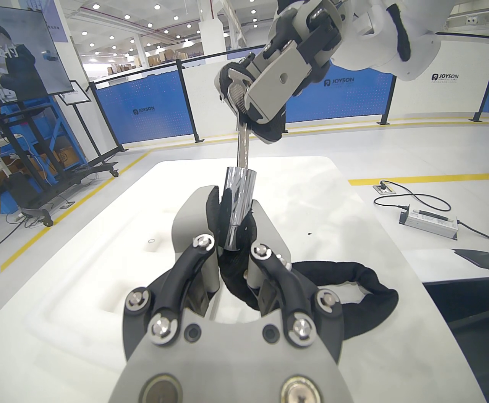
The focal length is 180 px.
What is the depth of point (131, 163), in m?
2.721
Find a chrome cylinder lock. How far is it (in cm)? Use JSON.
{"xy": [237, 201], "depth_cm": 11.3}
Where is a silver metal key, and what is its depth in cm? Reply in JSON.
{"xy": [243, 144], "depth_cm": 11.9}
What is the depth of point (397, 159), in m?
1.687
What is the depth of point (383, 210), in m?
1.169
